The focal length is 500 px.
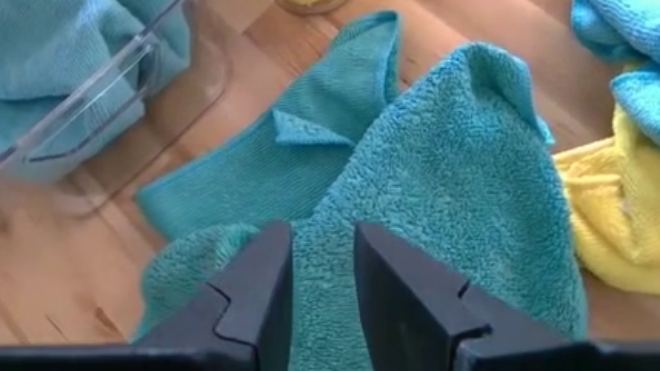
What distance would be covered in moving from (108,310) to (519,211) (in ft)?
0.758

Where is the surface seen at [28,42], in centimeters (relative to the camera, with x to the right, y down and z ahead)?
(-15.6, -7.4, 24.0)

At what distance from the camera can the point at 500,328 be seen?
0.065 m

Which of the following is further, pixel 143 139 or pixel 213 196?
pixel 143 139

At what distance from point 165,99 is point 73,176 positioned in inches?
3.02

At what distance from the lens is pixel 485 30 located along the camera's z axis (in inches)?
12.18

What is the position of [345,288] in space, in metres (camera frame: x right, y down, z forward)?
(0.007, 0.053, 0.263)

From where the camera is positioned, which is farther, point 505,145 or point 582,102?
point 582,102

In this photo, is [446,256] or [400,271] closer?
[400,271]

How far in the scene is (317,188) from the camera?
0.898 ft

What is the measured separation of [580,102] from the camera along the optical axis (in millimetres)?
294

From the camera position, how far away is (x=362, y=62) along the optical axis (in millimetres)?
280

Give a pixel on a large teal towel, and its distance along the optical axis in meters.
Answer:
(443,200), 0.263 meters

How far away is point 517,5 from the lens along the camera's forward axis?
1.024ft

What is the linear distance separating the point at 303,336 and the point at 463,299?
19.9 cm

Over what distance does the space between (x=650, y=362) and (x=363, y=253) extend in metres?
0.063

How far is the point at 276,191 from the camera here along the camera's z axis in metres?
0.276

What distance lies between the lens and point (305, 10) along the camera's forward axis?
32.2 centimetres
